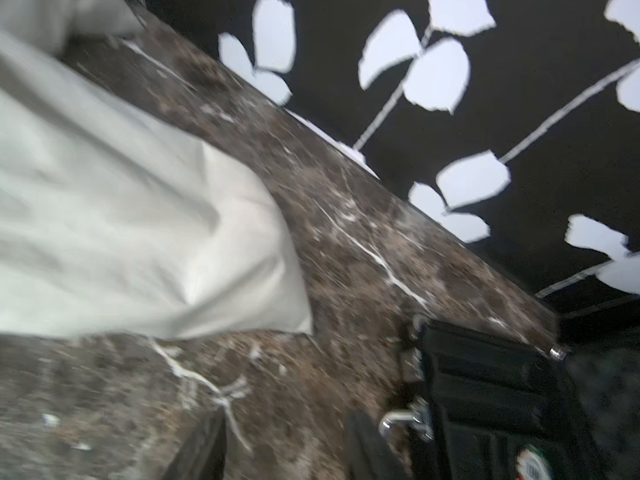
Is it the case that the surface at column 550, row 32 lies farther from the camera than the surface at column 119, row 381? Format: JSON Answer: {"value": true}
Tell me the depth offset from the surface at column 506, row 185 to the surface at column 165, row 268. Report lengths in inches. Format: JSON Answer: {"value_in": -11.8}
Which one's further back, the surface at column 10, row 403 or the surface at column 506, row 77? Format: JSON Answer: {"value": "surface at column 506, row 77"}
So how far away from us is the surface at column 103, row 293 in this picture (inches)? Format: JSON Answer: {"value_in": 5.7}
